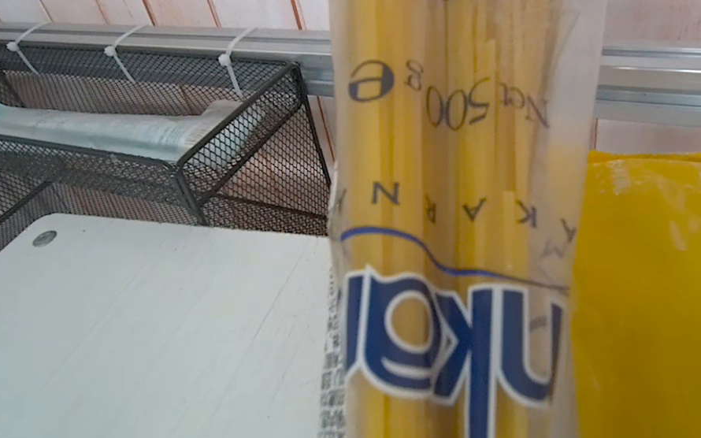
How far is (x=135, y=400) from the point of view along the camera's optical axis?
0.717ft

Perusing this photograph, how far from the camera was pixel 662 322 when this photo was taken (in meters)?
0.146

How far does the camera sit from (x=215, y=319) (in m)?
0.238

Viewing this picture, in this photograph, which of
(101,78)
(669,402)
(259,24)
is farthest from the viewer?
(101,78)

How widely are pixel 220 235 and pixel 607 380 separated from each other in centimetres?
19.6

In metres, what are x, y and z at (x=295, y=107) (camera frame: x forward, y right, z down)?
(0.348, -0.033, -0.068)

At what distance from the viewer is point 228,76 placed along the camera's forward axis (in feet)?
1.212

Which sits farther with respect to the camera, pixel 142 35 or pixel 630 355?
pixel 142 35

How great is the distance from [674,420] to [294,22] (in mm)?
338

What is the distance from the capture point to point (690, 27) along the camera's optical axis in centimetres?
26.1

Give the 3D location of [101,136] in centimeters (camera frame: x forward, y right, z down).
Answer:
(34.1, -14.5, -4.7)

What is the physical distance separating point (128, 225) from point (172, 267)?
0.050m

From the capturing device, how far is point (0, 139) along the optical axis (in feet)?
1.106

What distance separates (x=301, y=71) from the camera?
1.129 ft

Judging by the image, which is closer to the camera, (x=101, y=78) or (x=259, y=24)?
(x=259, y=24)

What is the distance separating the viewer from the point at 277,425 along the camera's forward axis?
19.3 cm

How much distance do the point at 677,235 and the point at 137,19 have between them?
1.430 feet
